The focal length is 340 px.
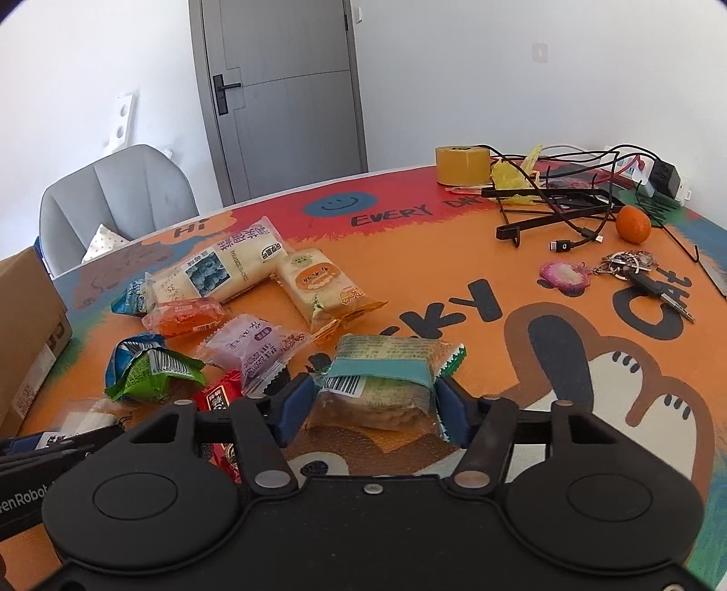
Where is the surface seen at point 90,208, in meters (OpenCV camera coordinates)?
(-0.749, -0.241, 0.637)

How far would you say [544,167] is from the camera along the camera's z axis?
517 millimetres

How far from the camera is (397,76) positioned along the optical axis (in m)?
1.224

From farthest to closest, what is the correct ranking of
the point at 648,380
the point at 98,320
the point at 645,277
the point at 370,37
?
the point at 370,37, the point at 98,320, the point at 645,277, the point at 648,380

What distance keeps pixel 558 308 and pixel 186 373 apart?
0.232 m

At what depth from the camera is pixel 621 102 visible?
441 mm

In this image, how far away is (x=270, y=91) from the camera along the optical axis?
1.484m

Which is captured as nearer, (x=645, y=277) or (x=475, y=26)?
(x=645, y=277)

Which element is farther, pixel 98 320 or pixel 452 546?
pixel 98 320

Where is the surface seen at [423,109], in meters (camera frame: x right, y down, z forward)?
(0.191, -0.726, 1.144)

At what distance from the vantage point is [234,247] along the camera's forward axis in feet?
0.800

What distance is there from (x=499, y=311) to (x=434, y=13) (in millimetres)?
1157

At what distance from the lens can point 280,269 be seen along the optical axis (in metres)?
0.245

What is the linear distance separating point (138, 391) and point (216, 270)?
0.117m

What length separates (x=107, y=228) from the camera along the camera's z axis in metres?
0.659

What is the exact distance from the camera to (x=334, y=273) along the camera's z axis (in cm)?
22.0

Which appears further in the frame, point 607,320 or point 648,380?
point 607,320

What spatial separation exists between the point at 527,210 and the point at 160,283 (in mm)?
373

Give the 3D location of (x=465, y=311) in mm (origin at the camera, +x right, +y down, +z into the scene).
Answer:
(61, 7, 217)

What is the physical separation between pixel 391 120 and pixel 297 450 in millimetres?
1560

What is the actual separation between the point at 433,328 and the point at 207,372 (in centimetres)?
13.7

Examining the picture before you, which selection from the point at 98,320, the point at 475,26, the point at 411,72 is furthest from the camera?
the point at 411,72

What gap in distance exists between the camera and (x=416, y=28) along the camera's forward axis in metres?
0.953
